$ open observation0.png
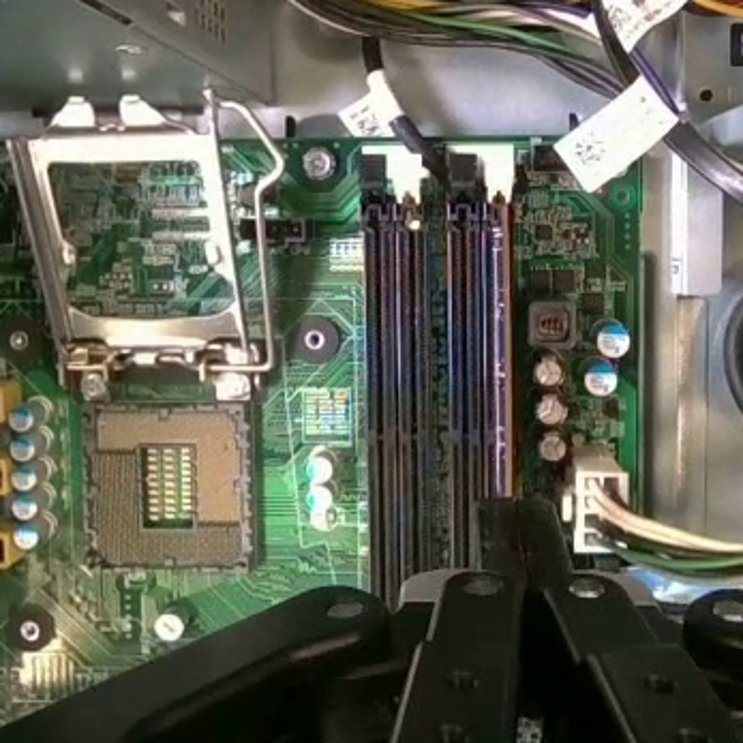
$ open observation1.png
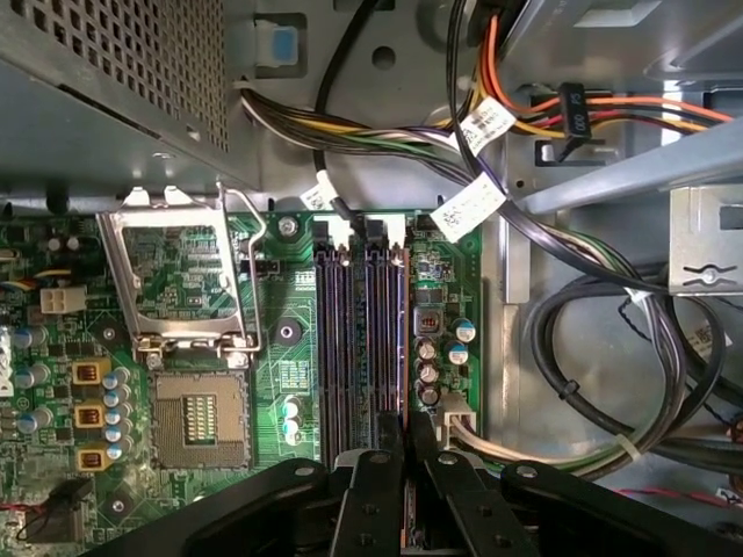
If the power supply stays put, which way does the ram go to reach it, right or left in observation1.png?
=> left
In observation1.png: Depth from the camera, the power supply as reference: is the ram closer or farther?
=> farther
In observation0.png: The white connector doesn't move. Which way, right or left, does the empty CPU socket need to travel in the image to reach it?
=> right
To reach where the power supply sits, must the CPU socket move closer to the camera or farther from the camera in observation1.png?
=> closer
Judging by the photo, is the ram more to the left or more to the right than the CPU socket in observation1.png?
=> right
